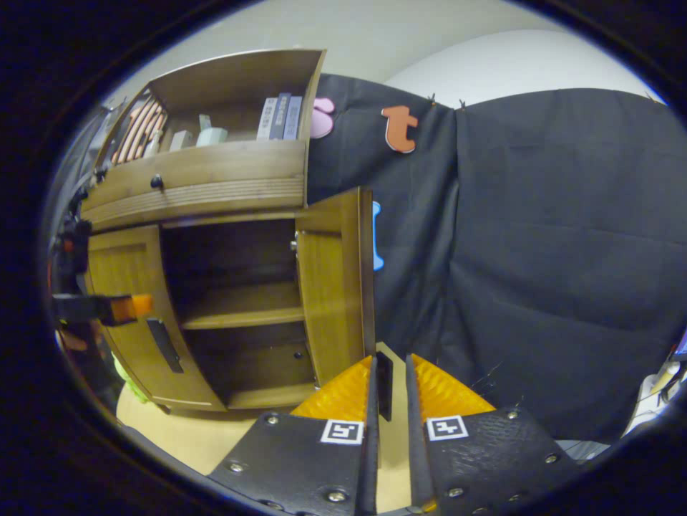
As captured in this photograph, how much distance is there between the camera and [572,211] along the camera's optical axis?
423 millimetres

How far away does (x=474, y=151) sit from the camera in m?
0.766

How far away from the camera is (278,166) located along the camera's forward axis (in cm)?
37.0

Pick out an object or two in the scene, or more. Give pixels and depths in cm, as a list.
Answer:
- cabinet [212,179]: 33.9 cm

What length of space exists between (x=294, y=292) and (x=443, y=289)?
687 mm

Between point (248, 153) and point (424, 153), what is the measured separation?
79.5 cm

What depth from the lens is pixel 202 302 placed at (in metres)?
0.487

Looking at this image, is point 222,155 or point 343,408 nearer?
point 343,408

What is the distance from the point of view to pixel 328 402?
0.279 ft

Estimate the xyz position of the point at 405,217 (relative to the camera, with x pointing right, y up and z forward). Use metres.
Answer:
(0.245, 0.187, 0.884)

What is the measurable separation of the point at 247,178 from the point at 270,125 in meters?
0.346

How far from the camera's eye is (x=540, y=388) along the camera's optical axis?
17.74 inches

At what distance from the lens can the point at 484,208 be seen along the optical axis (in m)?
0.750

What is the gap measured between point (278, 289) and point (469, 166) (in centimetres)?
91.4

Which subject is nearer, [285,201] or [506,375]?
[285,201]

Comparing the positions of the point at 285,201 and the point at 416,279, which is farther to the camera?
the point at 416,279

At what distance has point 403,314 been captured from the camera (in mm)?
928

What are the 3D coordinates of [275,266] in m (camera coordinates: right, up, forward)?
(-0.235, -0.033, 0.758)
